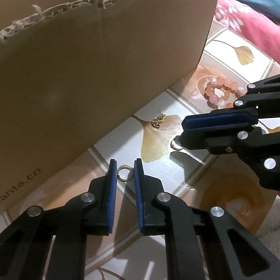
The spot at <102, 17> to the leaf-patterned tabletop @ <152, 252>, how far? 141 mm
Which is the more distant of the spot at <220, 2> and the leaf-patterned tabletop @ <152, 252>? The spot at <220, 2>
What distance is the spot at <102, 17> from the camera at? 58 mm
